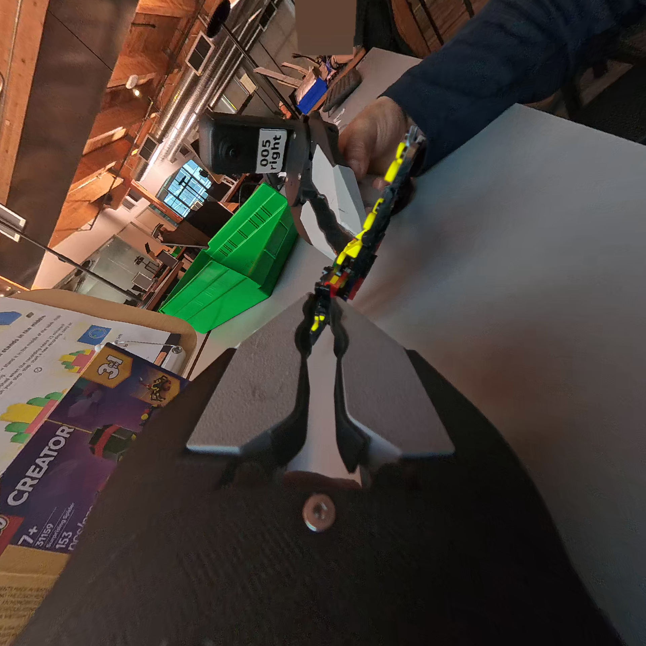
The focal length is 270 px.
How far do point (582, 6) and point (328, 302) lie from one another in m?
0.325

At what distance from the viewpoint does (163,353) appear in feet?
1.198

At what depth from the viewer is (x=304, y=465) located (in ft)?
0.630

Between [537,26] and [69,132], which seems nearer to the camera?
[537,26]

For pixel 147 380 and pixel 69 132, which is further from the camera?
pixel 69 132

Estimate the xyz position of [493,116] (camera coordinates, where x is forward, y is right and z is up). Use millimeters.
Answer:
(262, 165, 199)

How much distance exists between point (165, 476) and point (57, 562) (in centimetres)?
20.9

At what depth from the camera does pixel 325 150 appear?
20.8cm

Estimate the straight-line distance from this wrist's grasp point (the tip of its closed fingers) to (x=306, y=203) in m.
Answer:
0.135

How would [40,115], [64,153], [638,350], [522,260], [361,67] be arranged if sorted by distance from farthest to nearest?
1. [64,153]
2. [40,115]
3. [361,67]
4. [522,260]
5. [638,350]

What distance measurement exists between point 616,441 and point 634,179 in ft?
0.454

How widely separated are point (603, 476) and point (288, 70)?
6769 mm

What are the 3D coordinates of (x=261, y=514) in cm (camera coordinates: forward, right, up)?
(4.9, -1.1, -3.5)

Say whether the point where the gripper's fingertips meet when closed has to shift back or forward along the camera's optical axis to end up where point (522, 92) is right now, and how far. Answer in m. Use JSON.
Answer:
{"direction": "forward", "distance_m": 0.099}

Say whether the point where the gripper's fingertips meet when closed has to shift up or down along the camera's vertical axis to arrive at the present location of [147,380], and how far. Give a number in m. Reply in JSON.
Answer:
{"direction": "down", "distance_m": 0.070}

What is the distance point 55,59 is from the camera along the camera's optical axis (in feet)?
9.782

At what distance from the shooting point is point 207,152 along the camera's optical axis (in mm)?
235

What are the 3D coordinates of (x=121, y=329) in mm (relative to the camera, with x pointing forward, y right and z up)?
(372, -276, -9)

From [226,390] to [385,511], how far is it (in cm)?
5.1

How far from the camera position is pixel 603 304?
121 mm

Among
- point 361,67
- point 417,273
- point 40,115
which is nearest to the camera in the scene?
point 417,273

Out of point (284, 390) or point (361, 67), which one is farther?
point (361, 67)

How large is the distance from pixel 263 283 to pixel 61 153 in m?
5.235

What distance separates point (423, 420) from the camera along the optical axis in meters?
0.071

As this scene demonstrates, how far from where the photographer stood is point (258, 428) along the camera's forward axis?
6.8 cm

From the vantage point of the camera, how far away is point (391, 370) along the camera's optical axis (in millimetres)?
86

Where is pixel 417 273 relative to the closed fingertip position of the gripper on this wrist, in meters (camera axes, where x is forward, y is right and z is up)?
(0.068, 0.077, 0.025)
